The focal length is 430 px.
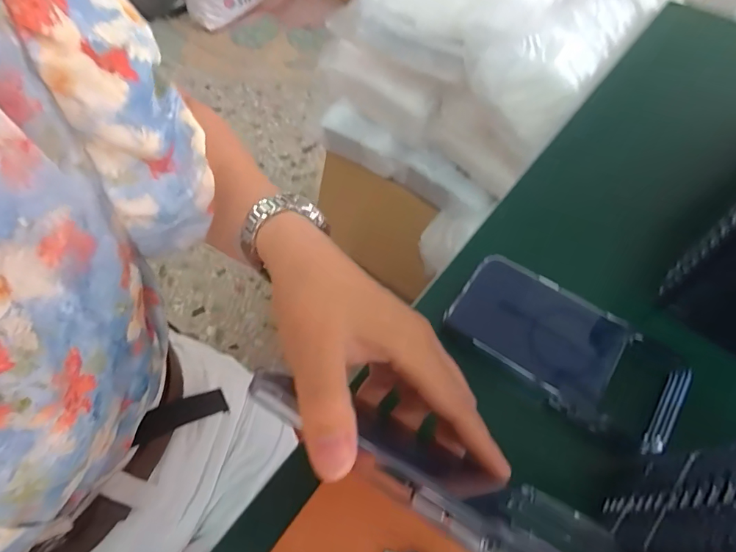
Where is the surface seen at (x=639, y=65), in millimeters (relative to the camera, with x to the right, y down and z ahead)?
(358, -277, 573)

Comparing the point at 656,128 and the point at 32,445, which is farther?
the point at 656,128

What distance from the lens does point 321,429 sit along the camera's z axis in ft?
0.539

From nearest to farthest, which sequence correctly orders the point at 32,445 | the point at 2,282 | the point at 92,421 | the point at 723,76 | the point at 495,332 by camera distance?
the point at 2,282 → the point at 32,445 → the point at 92,421 → the point at 495,332 → the point at 723,76

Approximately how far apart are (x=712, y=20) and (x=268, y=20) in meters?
1.691

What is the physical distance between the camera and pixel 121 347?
23.9 centimetres

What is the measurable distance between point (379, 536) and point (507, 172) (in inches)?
18.48

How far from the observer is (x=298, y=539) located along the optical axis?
272 mm

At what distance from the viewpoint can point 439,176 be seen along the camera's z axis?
2.346 feet

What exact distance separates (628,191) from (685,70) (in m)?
0.158

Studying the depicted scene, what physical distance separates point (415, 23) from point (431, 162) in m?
0.207

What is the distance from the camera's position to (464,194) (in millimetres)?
705

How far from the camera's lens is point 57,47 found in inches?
6.53

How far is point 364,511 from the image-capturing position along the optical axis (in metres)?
0.279

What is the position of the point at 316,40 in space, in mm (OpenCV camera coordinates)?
(-196, -907, 1668)

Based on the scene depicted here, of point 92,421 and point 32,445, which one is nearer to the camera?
point 32,445

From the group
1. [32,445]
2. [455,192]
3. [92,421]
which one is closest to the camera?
[32,445]

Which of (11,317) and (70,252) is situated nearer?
(11,317)

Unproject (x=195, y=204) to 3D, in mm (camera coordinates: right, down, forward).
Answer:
(-96, -40, 241)

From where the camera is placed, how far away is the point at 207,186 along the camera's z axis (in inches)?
9.71

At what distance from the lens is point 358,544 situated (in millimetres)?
271

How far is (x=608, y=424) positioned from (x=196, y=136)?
1.050 feet

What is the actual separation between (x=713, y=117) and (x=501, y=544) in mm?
627
